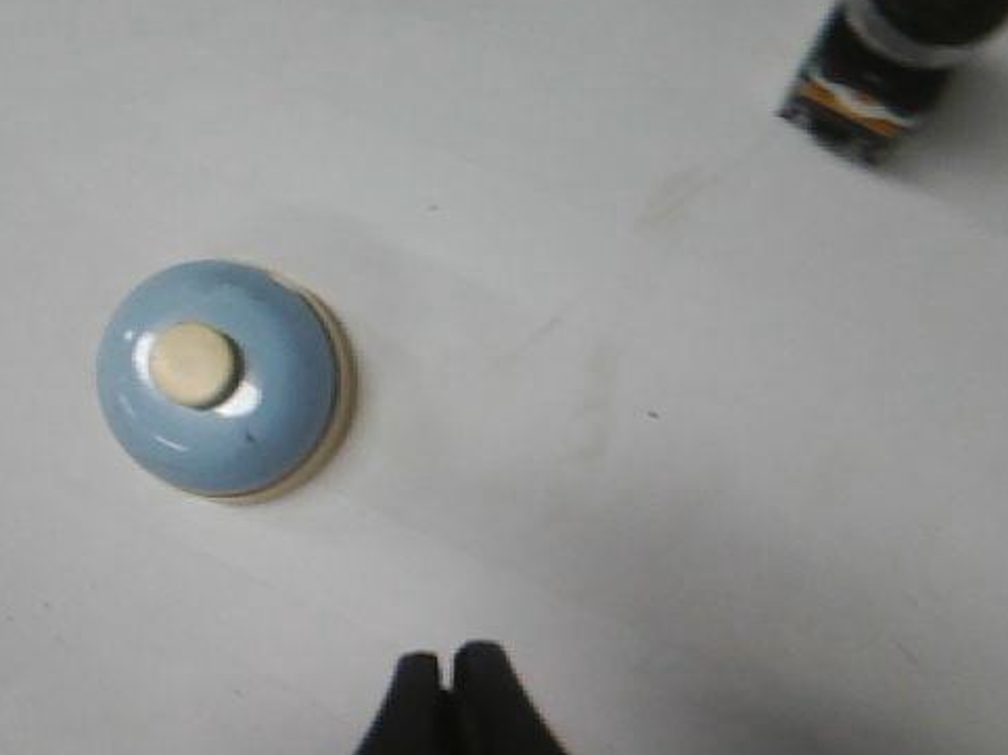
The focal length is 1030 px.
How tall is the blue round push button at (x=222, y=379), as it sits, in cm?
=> It's 4.2 centimeters tall.
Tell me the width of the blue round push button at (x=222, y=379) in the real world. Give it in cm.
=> Around 6.3 centimeters across.
